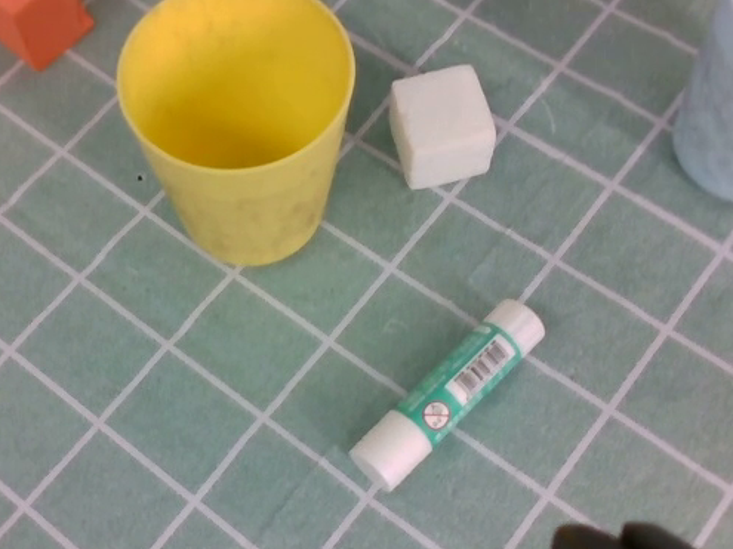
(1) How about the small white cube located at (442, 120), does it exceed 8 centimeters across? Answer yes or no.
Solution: no
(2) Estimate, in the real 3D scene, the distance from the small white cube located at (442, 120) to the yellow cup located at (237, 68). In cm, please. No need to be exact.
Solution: about 9 centimeters
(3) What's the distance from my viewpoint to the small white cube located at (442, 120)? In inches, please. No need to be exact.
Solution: about 15 inches
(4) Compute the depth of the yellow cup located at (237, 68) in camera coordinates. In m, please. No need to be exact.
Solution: about 0.37 meters
